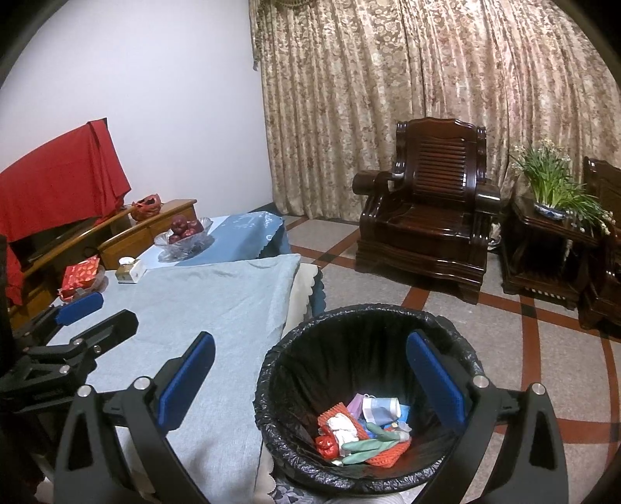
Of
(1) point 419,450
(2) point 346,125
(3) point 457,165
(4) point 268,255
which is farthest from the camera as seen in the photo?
(2) point 346,125

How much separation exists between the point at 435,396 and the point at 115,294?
0.965m

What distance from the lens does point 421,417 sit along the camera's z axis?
37.0cm

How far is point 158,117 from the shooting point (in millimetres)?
1448

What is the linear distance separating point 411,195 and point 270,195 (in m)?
1.745

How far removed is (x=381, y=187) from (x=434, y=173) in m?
0.553

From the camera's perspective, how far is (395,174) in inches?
63.72

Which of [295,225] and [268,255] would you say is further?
[295,225]

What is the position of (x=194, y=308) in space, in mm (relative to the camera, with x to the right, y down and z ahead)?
(-295, 110, 549)

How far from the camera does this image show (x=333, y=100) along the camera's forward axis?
6.156ft

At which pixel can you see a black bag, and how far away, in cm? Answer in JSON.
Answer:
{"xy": [361, 353], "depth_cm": 46.4}

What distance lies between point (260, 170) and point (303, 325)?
8.326 ft

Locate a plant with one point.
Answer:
(551,194)

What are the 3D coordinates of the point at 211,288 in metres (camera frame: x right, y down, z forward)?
(-0.274, 0.065, 0.618)

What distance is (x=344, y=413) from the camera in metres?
0.431

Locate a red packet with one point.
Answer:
(80,277)

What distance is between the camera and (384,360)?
17.97 inches

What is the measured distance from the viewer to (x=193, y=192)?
1.977 meters

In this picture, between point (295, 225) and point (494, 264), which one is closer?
point (494, 264)

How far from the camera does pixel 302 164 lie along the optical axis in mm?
2352

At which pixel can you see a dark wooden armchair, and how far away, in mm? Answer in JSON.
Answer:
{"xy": [427, 217], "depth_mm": 1336}
